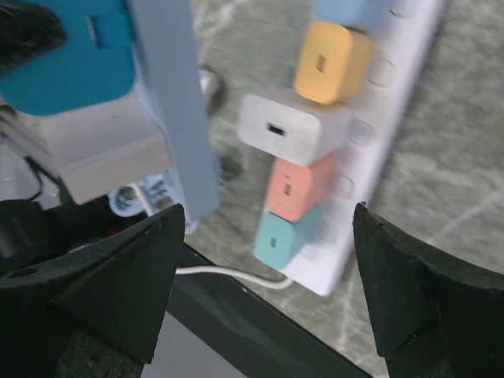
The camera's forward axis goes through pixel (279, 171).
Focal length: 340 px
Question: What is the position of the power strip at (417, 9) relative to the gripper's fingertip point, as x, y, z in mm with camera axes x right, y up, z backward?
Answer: (86, 113, -44)

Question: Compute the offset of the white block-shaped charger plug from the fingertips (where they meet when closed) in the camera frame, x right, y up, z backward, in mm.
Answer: (7, 47, -46)

